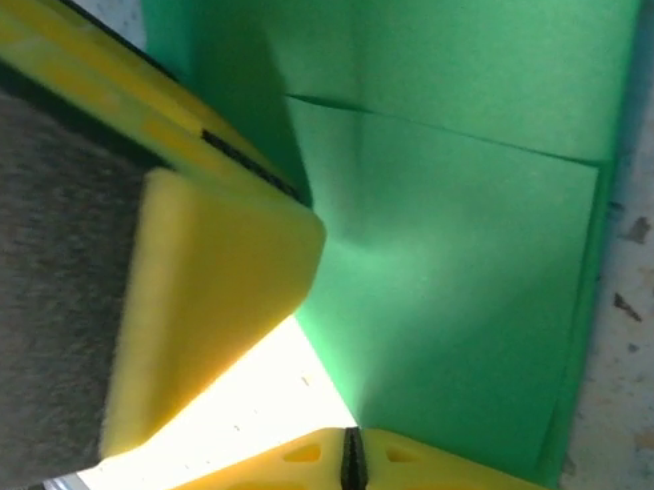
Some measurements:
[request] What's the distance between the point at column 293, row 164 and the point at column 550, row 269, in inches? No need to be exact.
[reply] Estimated: 2 inches.
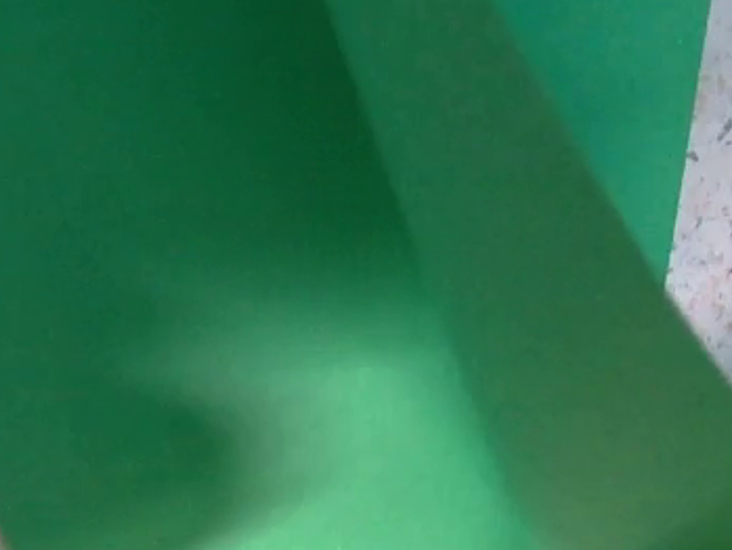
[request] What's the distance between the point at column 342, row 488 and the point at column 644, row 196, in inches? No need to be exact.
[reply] Estimated: 2 inches.
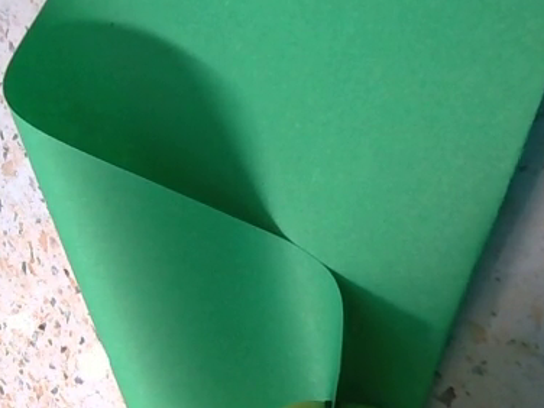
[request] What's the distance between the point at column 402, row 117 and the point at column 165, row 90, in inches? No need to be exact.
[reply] Estimated: 2 inches.
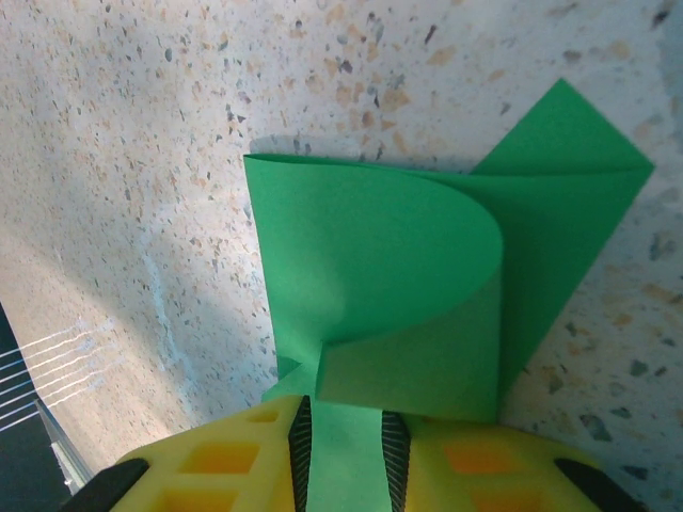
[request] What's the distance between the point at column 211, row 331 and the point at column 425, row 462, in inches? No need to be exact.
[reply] Estimated: 4 inches.
